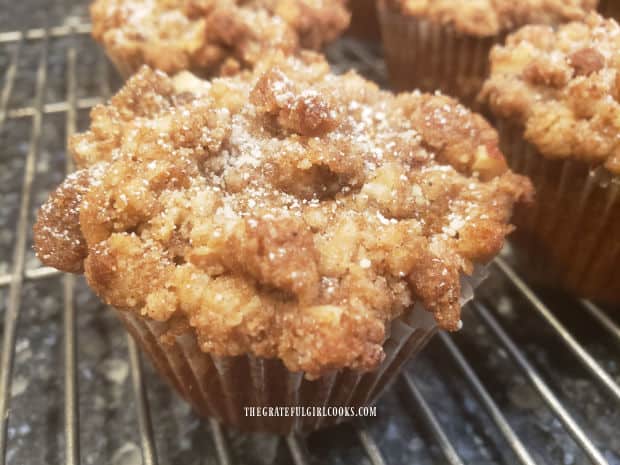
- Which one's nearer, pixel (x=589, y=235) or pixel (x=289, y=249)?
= pixel (x=289, y=249)
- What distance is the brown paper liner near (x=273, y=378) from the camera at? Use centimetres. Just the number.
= 16.9
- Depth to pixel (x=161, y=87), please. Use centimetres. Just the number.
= 18.8
